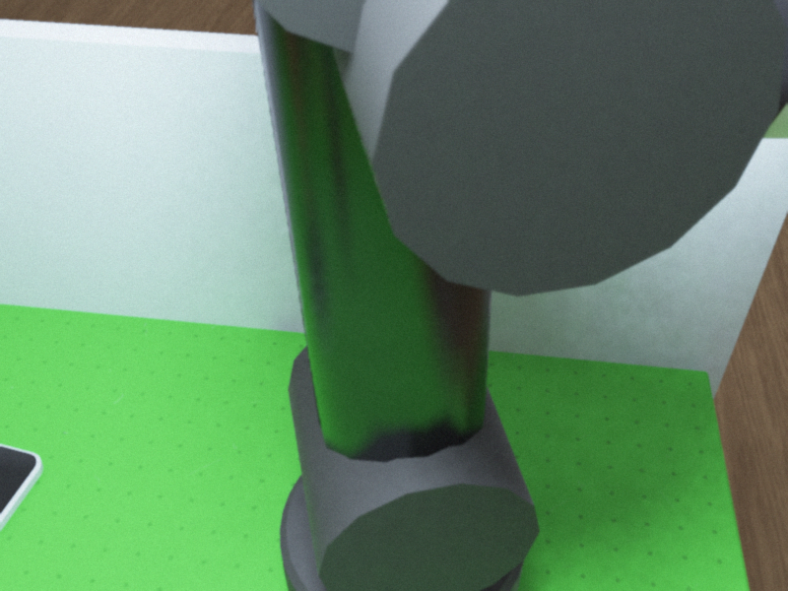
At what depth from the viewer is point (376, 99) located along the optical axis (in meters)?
0.192

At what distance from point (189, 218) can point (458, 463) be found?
0.281 metres

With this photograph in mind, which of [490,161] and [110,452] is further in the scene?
[110,452]

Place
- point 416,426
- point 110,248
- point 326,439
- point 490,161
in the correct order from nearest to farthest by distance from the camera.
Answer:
1. point 490,161
2. point 416,426
3. point 326,439
4. point 110,248

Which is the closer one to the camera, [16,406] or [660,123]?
[660,123]

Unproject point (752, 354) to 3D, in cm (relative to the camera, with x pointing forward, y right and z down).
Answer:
(183.3, 76.6, 12.5)

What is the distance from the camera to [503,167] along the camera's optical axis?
8.03 inches

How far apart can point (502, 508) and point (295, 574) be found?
129 mm

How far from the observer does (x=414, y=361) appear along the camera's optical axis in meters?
0.319

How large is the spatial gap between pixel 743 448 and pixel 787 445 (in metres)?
0.088

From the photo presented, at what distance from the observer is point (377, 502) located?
0.349 metres

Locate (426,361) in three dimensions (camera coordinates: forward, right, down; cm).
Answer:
(31.9, 1.2, 2.5)

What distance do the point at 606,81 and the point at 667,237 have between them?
0.185 feet

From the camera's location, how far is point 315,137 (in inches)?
10.15

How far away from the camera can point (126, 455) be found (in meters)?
0.534

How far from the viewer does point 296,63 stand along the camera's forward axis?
244 millimetres

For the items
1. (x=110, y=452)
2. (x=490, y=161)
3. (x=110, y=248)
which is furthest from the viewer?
(x=110, y=248)

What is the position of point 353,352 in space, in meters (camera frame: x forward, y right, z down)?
(0.320, -0.015, 0.021)

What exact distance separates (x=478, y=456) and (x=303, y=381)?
101 millimetres

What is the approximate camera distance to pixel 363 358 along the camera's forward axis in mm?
319

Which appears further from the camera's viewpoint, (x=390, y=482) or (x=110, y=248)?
(x=110, y=248)

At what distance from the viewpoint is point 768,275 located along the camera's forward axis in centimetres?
202.3

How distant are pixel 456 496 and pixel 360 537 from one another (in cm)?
4.4
